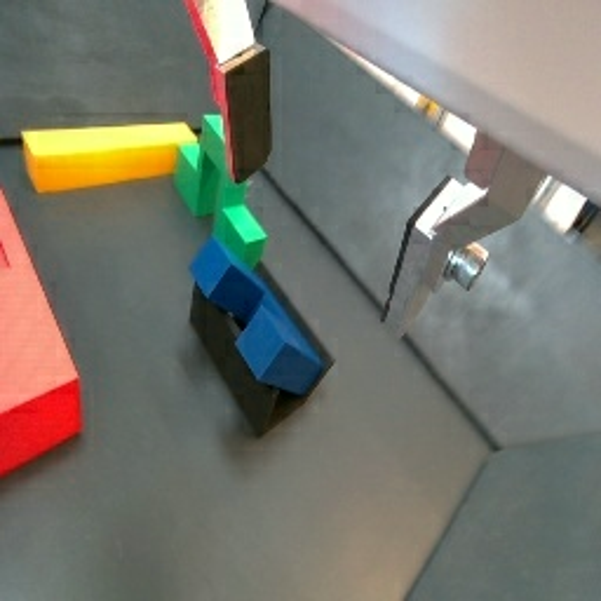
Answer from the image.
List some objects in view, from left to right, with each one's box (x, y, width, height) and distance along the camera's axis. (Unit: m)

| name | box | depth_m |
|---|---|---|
| red block | [0, 190, 82, 287] | 0.234 |
| yellow block | [23, 122, 174, 71] | 0.422 |
| green block | [174, 143, 28, 73] | 0.469 |
| blue block | [190, 237, 78, 89] | 0.298 |
| green block | [202, 115, 26, 59] | 0.407 |
| green block | [214, 204, 54, 64] | 0.410 |
| blue block | [235, 293, 89, 101] | 0.268 |

